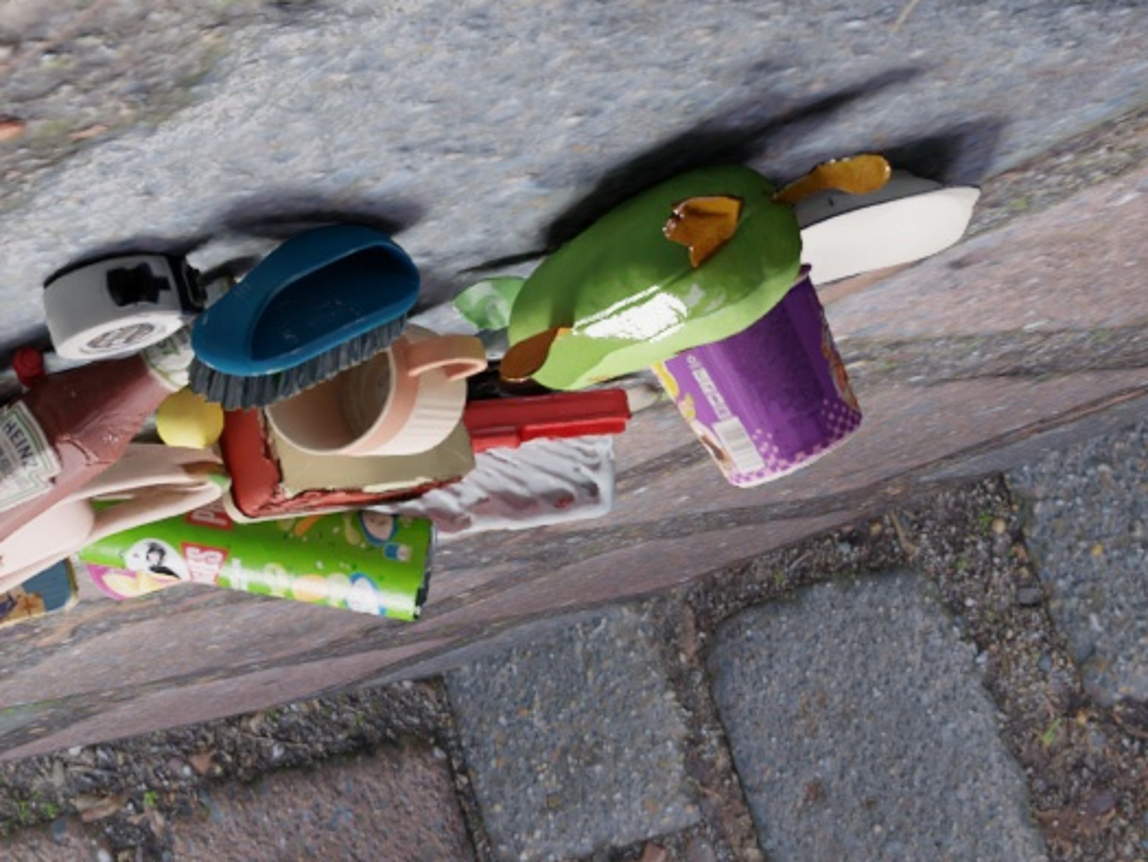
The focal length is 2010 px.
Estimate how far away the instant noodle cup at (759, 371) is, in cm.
114.8
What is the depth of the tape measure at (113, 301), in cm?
96.0
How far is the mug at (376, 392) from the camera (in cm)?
114.7
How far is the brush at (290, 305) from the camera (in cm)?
97.6
